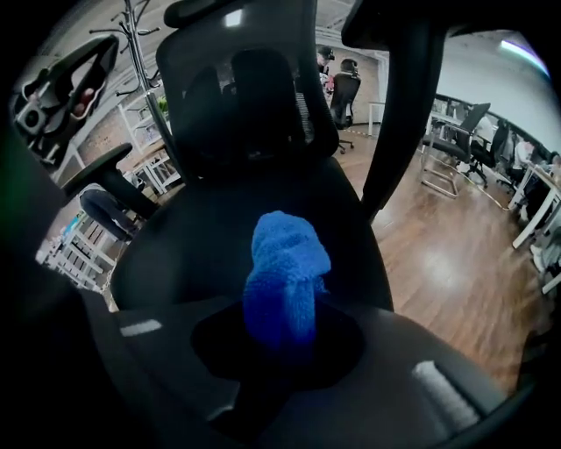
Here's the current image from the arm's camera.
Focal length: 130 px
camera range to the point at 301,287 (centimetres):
6.6
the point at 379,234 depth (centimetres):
71.0
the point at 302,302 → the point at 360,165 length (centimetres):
189.1
